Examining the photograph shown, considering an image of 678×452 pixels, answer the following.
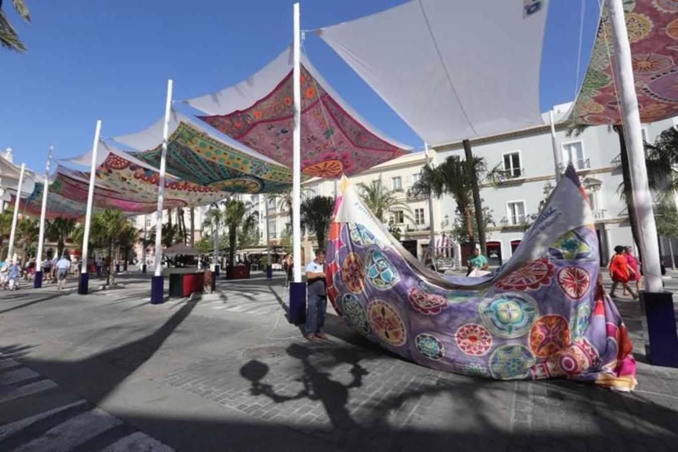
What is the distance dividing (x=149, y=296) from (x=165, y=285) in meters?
5.82

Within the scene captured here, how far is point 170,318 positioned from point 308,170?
810 cm

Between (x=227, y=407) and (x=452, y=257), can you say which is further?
(x=452, y=257)

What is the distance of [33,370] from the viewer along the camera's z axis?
525 centimetres

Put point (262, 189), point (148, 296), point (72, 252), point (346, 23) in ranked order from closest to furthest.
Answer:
point (346, 23) < point (148, 296) < point (262, 189) < point (72, 252)

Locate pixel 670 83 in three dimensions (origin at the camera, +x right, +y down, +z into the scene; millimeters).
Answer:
(7453, -3213, 8023)

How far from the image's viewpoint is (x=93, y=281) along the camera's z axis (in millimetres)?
23359

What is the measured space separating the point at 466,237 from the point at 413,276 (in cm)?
2854

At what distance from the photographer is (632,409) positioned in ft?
11.8

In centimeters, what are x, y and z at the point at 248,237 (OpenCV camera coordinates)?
(-1498, 195, 5881)

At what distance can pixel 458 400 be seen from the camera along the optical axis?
155 inches

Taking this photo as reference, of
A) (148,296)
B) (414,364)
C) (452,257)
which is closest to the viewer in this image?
(414,364)

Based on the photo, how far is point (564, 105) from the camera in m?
31.3

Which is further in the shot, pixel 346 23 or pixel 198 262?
pixel 198 262

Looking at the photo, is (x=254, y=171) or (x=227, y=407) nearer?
(x=227, y=407)

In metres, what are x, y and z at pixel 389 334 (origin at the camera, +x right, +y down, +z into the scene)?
(0.77, 1.64, 5.38)

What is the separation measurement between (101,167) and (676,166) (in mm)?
24386

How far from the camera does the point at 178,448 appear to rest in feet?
9.93

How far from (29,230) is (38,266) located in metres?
13.8

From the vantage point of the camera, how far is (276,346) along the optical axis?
630 cm

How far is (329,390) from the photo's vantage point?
4.25 m

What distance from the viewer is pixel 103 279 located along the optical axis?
25.8 metres

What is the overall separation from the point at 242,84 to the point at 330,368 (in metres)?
7.56
